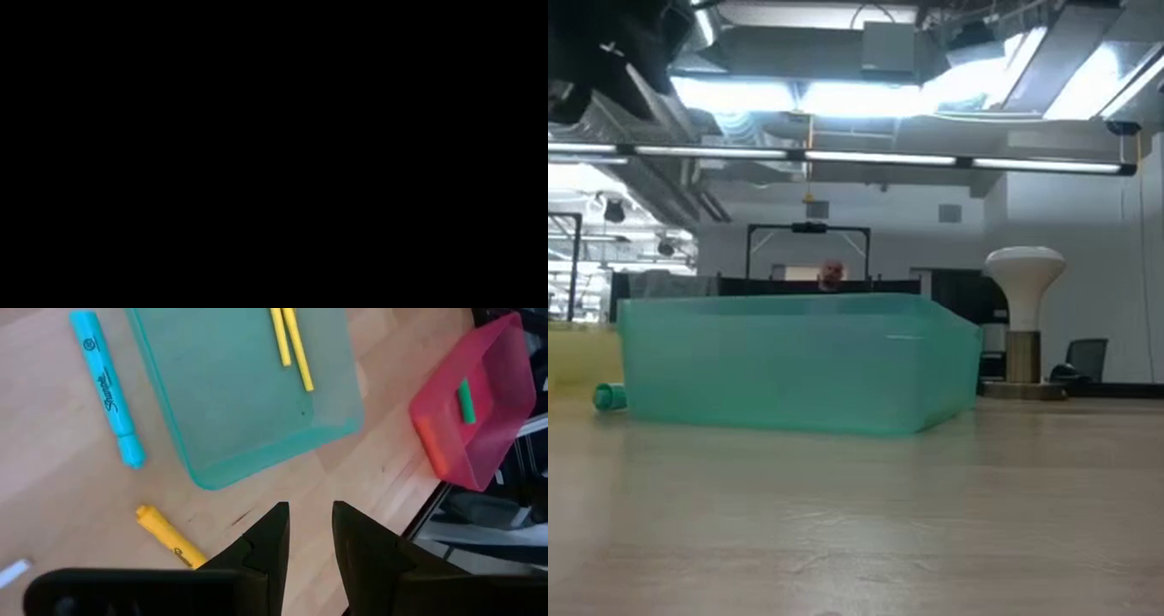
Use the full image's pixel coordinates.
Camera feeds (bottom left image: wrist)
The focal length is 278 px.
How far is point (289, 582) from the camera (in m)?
0.350
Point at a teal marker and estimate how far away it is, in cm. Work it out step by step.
Position in the image: (110, 389)
Edge pixels: (98, 392), (119, 385)
Apparent span = sqrt((119 - 98)^2 + (392 - 385)^2) = 22 px
True span ≈ 1.7 cm
Depth = focal length * true span / apparent span = 278 * 1.7 / 22 = 21.5 cm
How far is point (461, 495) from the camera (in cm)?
122.1
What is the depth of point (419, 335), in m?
0.447
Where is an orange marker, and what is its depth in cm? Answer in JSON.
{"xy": [168, 538], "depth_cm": 25.8}
